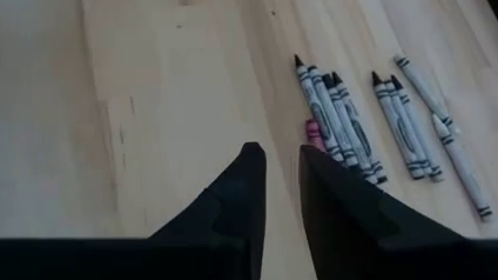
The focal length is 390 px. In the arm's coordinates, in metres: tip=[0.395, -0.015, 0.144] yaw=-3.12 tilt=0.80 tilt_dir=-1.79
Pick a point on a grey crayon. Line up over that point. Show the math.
Grey crayon: pixel (461, 161)
Spot straight below the gripper: (207, 214)
Offset right in the image ≈ 0.201 m
Offset up in the image ≈ 0.046 m
Image right, in the arm's axes = (cos(yaw), sin(yaw)) = (cos(-3.12), sin(-3.12)) = (-1.000, -0.022)
Image up, in the arm's axes = (-sin(yaw), cos(yaw)) = (0.022, -1.000)
Move = offset right · image right + offset up · image up = 0.201 · (-1.000, -0.022) + 0.046 · (0.022, -1.000) = (-0.200, -0.050) m
New position = tip + move = (0.395, -0.015) + (-0.200, -0.050) = (0.195, -0.065) m
Length of the move = √((-0.200)² + (-0.050)²) = 0.206 m
Lined up before the move (within 0.02 m)? 0.206 ≥ 0.02, so no
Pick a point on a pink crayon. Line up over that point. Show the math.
Pink crayon: pixel (311, 125)
Spot straight below the gripper: (207, 214)
Offset right in the image ≈ 0.073 m
Offset up in the image ≈ 0.064 m
Image right, in the arm's axes = (cos(yaw), sin(yaw)) = (cos(-3.12), sin(-3.12)) = (-1.000, -0.022)
Image up, in the arm's axes = (-sin(yaw), cos(yaw)) = (0.022, -1.000)
Move = offset right · image right + offset up · image up = 0.073 · (-1.000, -0.022) + 0.064 · (0.022, -1.000) = (-0.072, -0.066) m
New position = tip + move = (0.395, -0.015) + (-0.072, -0.066) = (0.323, -0.081) m
Length of the move = √((-0.072)² + (-0.066)²) = 0.098 m
Lined up before the move (within 0.02 m)? 0.098 ≥ 0.02, so no
